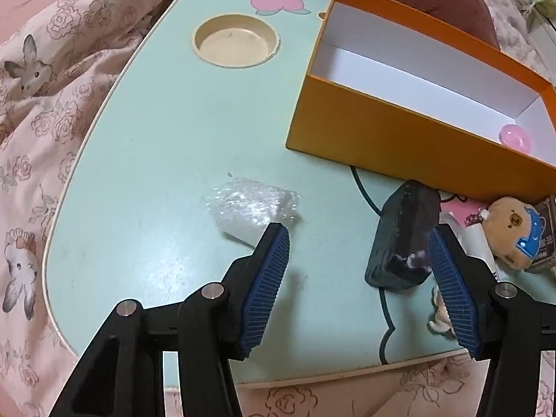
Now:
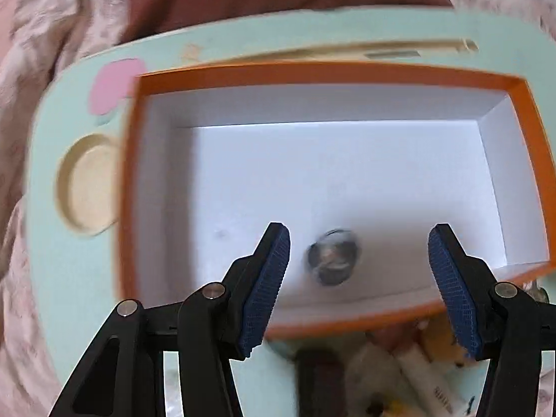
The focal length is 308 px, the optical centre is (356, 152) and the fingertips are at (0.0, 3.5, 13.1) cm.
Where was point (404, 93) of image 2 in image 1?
[481, 71]
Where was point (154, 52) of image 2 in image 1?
out of view
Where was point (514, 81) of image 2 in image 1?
[546, 86]
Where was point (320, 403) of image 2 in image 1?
[420, 224]
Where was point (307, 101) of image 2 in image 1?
[424, 55]
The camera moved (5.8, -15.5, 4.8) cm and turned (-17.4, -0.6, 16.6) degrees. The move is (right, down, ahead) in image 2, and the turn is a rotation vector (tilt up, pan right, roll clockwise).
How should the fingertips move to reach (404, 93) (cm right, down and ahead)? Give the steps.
Match in image 1: (481, 71)
Lens distortion: too large to triangulate
Depth by eye ≈ 19.0 cm
Right of the camera ≈ 3.1 cm
Down from the camera ≈ -3.7 cm
From the fingertips = (right, down, depth) − fingertips = (3.1, -3.7, 19.0) − (0.0, 3.5, 13.1) = (3.1, -7.2, 5.9) cm
Is that point where the fingertips would close? no
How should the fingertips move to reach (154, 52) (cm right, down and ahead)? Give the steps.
Match in image 1: out of view, so can't triangulate
Depth by eye ≈ 20.7 cm
Right of the camera ≈ -16.9 cm
Down from the camera ≈ -8.3 cm
From the fingertips = (right, down, depth) − fingertips = (-16.9, -8.3, 20.7) − (0.0, 3.5, 13.1) = (-16.9, -11.8, 7.6) cm
Is that point where the fingertips would close? no
